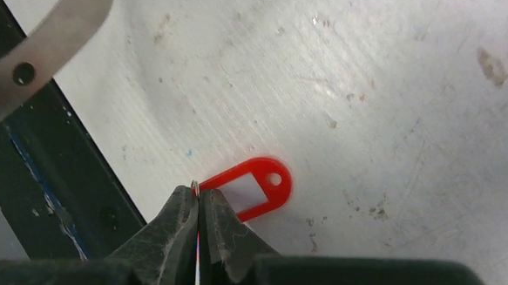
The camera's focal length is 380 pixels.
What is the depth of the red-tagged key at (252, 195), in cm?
15.2
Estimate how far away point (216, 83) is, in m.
0.15
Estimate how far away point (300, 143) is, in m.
0.14
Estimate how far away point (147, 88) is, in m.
0.17
